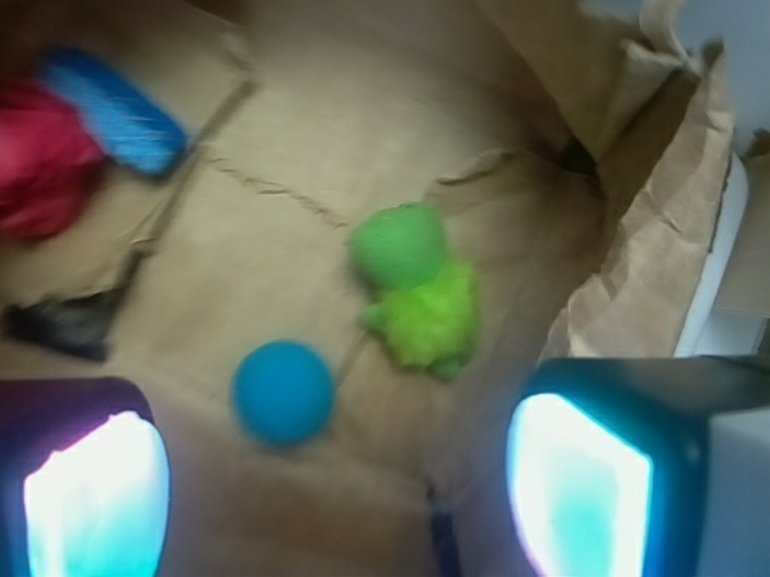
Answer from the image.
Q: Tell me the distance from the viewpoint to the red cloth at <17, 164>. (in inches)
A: 6.3 in
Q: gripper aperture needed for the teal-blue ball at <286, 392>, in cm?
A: 4.0 cm
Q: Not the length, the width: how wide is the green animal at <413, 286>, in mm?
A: 39 mm
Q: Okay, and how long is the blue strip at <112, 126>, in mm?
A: 68 mm
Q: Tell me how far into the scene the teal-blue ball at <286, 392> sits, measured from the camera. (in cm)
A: 17.7 cm
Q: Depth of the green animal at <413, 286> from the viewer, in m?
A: 0.174 m
